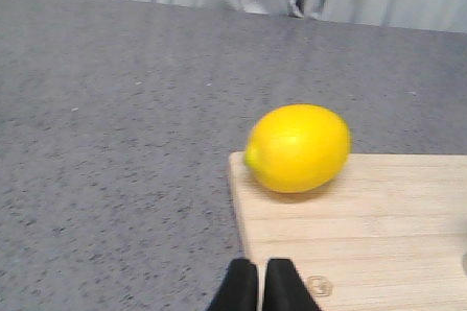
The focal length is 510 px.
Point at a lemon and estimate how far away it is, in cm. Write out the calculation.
Location: (298, 148)
Edge pixels: (246, 148), (349, 148)
Size in pixels = 349 - 246 = 103 px
True size ≈ 7.7 cm
Distance = focal length * true size / size in pixels = 510 * 7.7 / 103 = 38.1 cm
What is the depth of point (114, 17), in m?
0.626
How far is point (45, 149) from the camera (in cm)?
41.8
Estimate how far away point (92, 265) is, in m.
0.338
